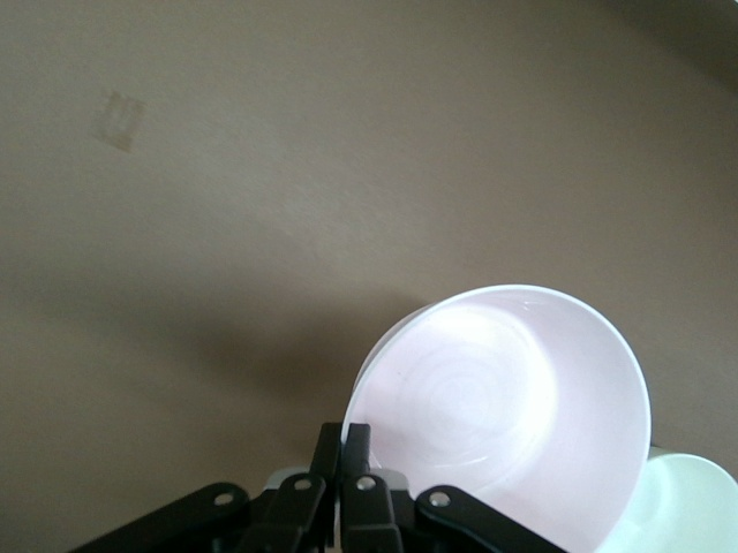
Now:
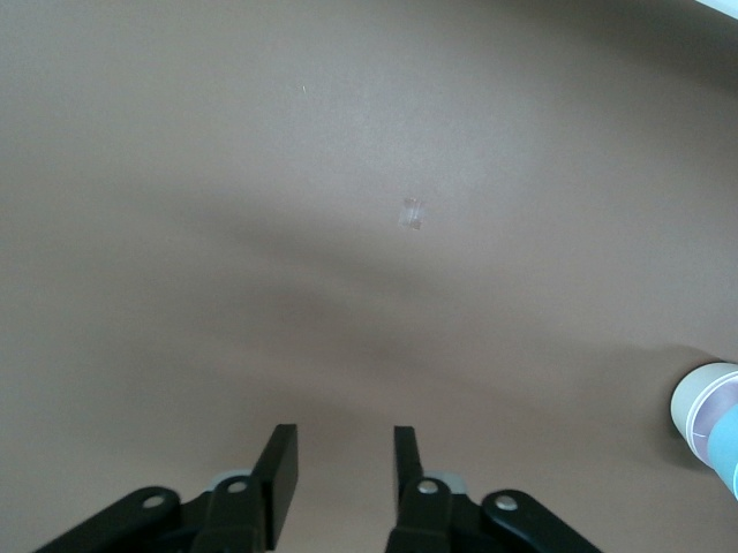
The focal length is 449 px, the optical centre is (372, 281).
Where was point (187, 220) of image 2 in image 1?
out of view
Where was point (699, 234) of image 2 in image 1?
[601, 244]
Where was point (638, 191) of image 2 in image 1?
[511, 161]
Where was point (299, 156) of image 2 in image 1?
out of view
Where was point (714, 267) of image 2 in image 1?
[622, 301]
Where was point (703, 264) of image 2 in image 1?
[608, 294]
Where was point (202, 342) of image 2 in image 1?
out of view
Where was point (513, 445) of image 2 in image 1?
out of view
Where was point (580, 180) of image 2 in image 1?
[420, 126]
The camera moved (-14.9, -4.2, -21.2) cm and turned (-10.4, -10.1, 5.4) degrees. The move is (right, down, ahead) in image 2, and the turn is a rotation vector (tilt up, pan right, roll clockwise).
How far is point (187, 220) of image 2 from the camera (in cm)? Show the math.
Same point in image 1: out of view, so can't triangulate
Estimated depth ≈ 46.0 cm
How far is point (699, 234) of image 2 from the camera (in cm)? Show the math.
Same point in image 1: (601, 244)
Lens distortion: small
Without the rotation = (601, 244) rotated by (10.4, 10.1, -5.4) degrees = (714, 121)
Parallax in y = 121 − 234 = -113 px
Pixels from centre = 121 − 281 = -160 px
Depth = (focal length × move down − pixels from centre × move ahead) / parallax = (449 × (-4.2) − (-160) × (-21.2)) / (-113) = (-1885.8 − 3392) / (-113) = -5277.8 / (-113) = 46.7 cm
